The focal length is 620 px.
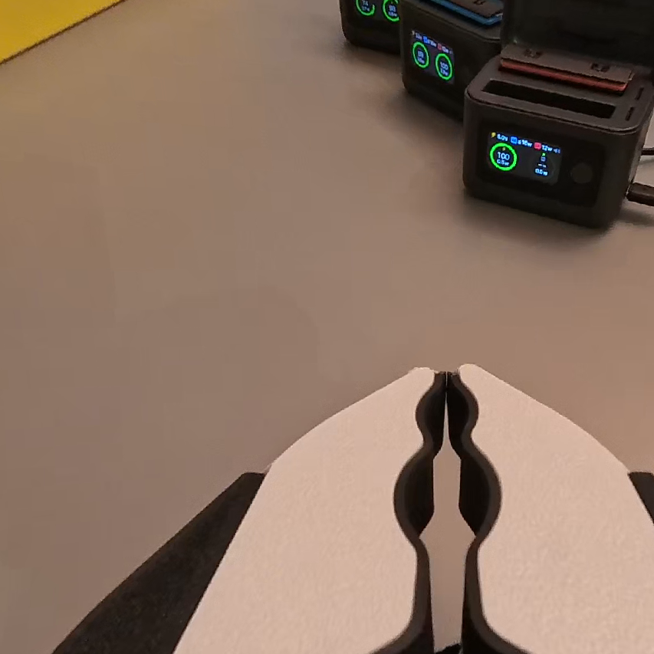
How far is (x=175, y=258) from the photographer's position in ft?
0.98

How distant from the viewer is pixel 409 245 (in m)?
0.28

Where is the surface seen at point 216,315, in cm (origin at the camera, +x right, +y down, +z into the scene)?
(-4.2, -0.2, 26.8)

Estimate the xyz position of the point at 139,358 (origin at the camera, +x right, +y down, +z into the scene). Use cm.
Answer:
(-6.9, 1.4, 25.8)

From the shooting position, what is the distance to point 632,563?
0.230 feet

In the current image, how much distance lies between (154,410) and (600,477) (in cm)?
18.3

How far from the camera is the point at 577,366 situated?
22.2cm

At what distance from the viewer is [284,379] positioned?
0.24 m

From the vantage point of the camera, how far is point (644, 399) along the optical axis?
0.21 meters

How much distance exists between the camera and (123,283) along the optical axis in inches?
11.44

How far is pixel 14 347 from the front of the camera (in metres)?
0.27
